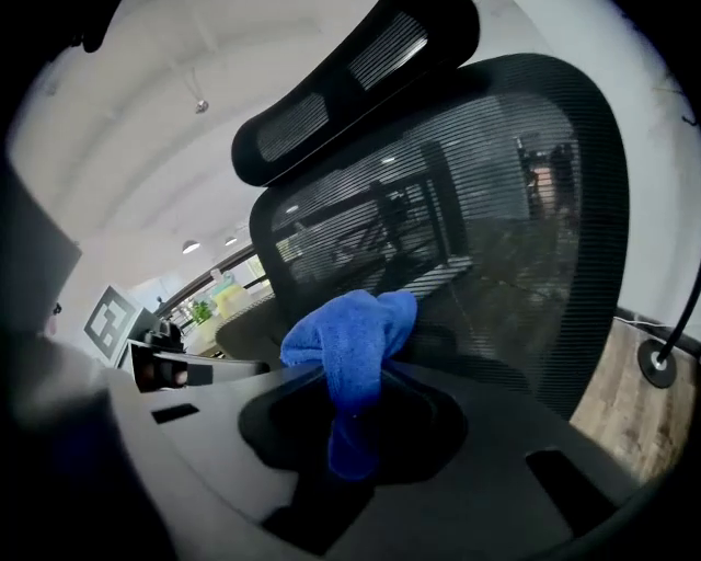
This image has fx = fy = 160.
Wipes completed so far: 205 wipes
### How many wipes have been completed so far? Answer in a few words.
205 wipes

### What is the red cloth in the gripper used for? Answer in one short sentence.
The cloth is blue, not red, and the photo doesn't show what it's used for.

### What distance is pixel x=233, y=367 from the camera at in inches? Write numbers in words.
Five inches.

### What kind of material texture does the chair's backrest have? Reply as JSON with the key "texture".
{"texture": "mesh"}

### Please compare the cloth near x=353, y=334 and pixel x=271, y=159 and say which is nearer to the camera.
The cloth near x=353, y=334.

### which is nearer, pixel x=375, y=171 or pixel x=266, y=190
Pixel x=375, y=171.

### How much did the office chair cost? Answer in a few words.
Can't tell from the photo.

### Give me the range from the camera to pixel x=294, y=180. [inches] Write numbers in words.
Nine inches.

